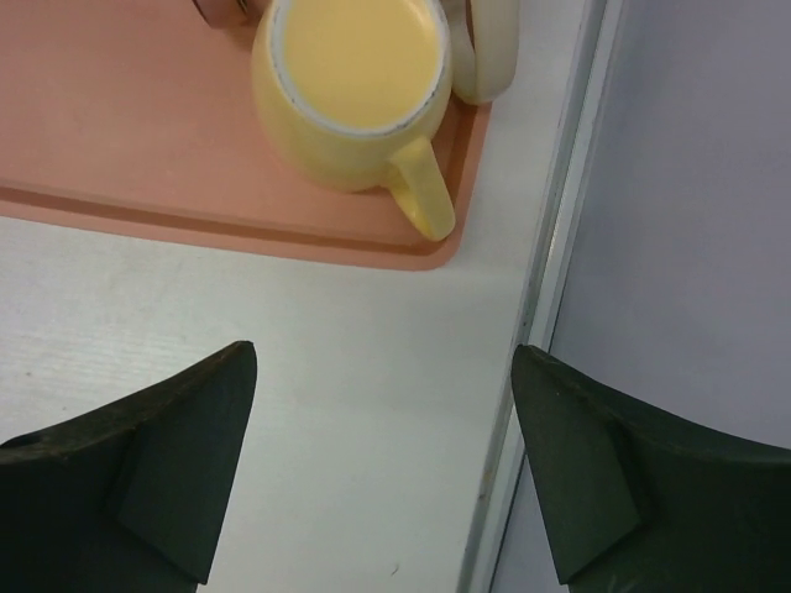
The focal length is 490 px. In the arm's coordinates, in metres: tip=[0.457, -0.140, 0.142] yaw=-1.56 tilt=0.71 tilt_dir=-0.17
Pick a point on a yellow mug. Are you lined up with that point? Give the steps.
Yellow mug: pixel (352, 74)
Spot straight below the gripper: (351, 288)
Offset right in the image: about -0.008 m
Offset up in the image: about 0.084 m
Image right, in the arm's axes = (cos(yaw), sin(yaw)) = (cos(-1.56), sin(-1.56)) = (0.011, -1.000)
Image up, in the arm's axes = (-sin(yaw), cos(yaw)) = (1.000, 0.011)
Move = offset right * image right + offset up * image up = -0.008 * (0.011, -1.000) + 0.084 * (1.000, 0.011) = (0.084, 0.009) m
Goal = tip + move = (0.457, -0.140) + (0.084, 0.009) = (0.541, -0.131) m
Distance to move = sqrt(0.084^2 + 0.009^2) = 0.084 m
Lined up (within 0.02 m)? 0.084 >= 0.02, so no
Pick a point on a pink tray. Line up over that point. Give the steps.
Pink tray: pixel (130, 132)
Spot straight below the gripper: (351, 288)
Offset right in the image: about -0.108 m
Offset up in the image: about 0.081 m
Image right, in the arm's axes = (cos(yaw), sin(yaw)) = (cos(-1.56), sin(-1.56)) = (0.011, -1.000)
Image up, in the arm's axes = (-sin(yaw), cos(yaw)) = (1.000, 0.011)
Move = offset right * image right + offset up * image up = -0.108 * (0.011, -1.000) + 0.081 * (1.000, 0.011) = (0.080, 0.109) m
Goal = tip + move = (0.457, -0.140) + (0.080, 0.109) = (0.537, -0.031) m
Distance to move = sqrt(0.080^2 + 0.109^2) = 0.135 m
Already lined up (within 0.02 m)? 0.135 >= 0.02, so no
